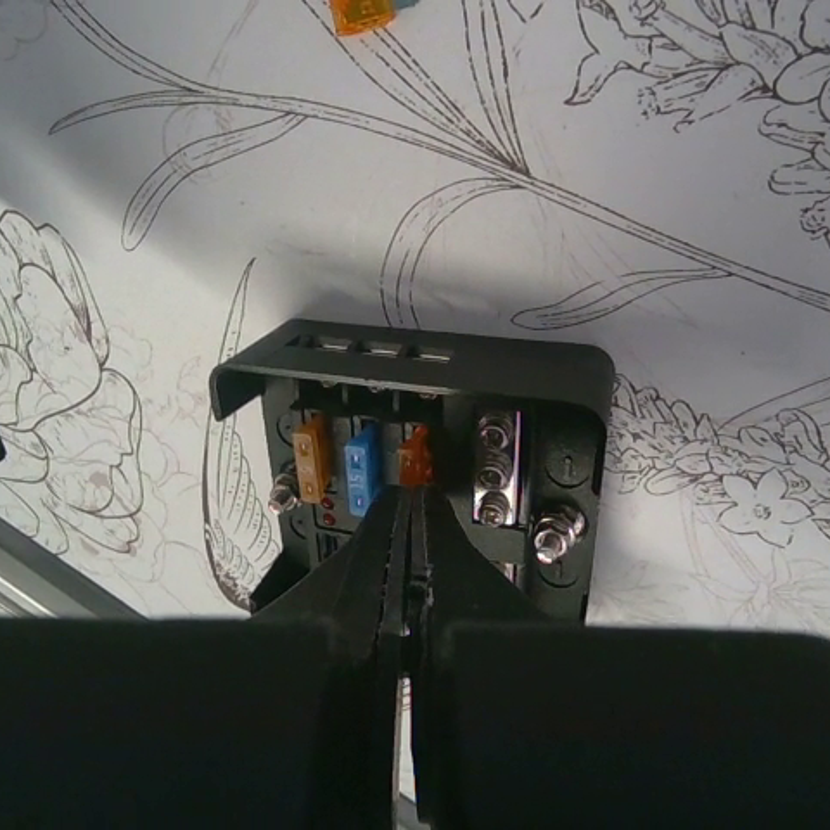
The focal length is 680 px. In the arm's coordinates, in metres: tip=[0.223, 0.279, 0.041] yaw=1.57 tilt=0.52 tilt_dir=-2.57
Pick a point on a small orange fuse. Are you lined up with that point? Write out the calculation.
Small orange fuse: at (312, 436)
Going straight down, the gripper lands at: (438, 430)
Gap right in the picture ~ -0.021 m
Gap up in the picture ~ 0.010 m
Picture right, in the arm's axes = (cos(yaw), sin(yaw)) = (cos(1.57), sin(1.57)) = (0.001, 1.000)
Picture up, in the arm's axes = (-sin(yaw), cos(yaw)) = (-1.000, 0.001)
Move = gap right * picture right + gap up * picture up = -0.021 * (0.001, 1.000) + 0.010 * (-1.000, 0.001) = (-0.010, -0.021) m
Target = tip + move = (0.223, 0.279) + (-0.010, -0.021) = (0.213, 0.258) m
Distance to move = sqrt((-0.010)**2 + (-0.021)**2) = 0.023 m
Lined up (within 0.02 m)? 0.023 >= 0.02, so no
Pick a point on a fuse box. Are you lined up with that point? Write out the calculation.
Fuse box: at (495, 422)
Going straight down, the gripper lands at: (438, 430)
Gap right in the picture ~ 0.020 m
Gap up in the picture ~ 0.017 m
Picture right, in the arm's axes = (cos(yaw), sin(yaw)) = (cos(1.57), sin(1.57)) = (0.001, 1.000)
Picture up, in the arm's axes = (-sin(yaw), cos(yaw)) = (-1.000, 0.001)
Move = gap right * picture right + gap up * picture up = 0.020 * (0.001, 1.000) + 0.017 * (-1.000, 0.001) = (-0.017, 0.020) m
Target = tip + move = (0.223, 0.279) + (-0.017, 0.020) = (0.206, 0.299) m
Distance to move = sqrt((-0.017)**2 + 0.020**2) = 0.026 m
Lined up (within 0.02 m)? 0.026 >= 0.02, so no
